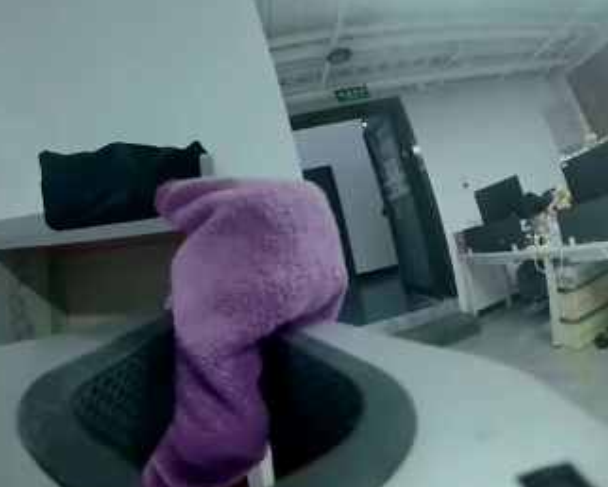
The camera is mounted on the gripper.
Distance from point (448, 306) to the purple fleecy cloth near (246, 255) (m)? 3.61 m
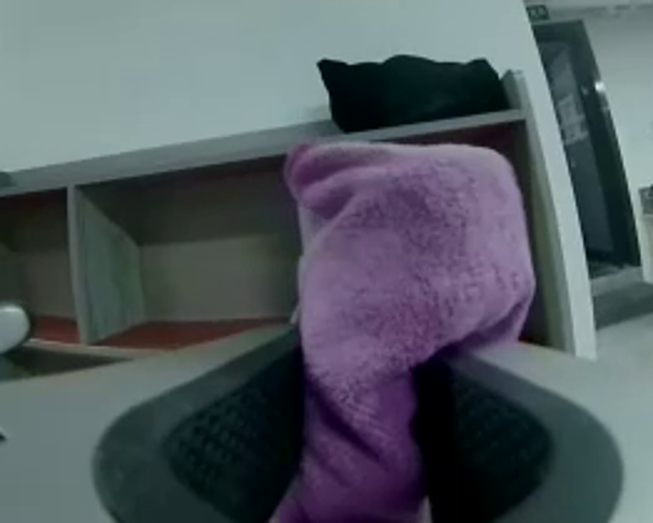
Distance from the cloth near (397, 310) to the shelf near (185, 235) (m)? 0.53 m
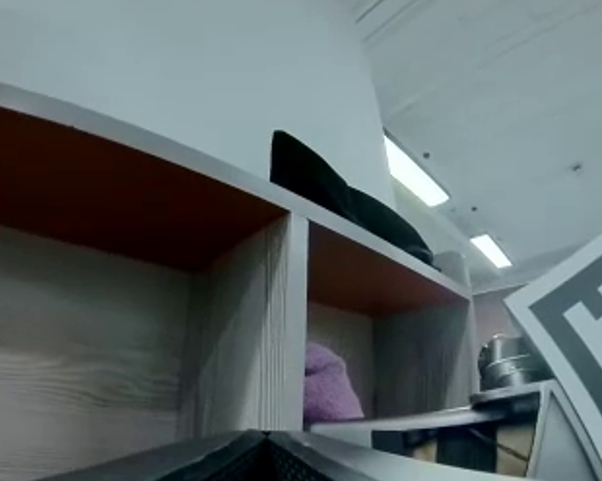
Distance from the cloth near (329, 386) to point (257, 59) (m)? 0.46 m
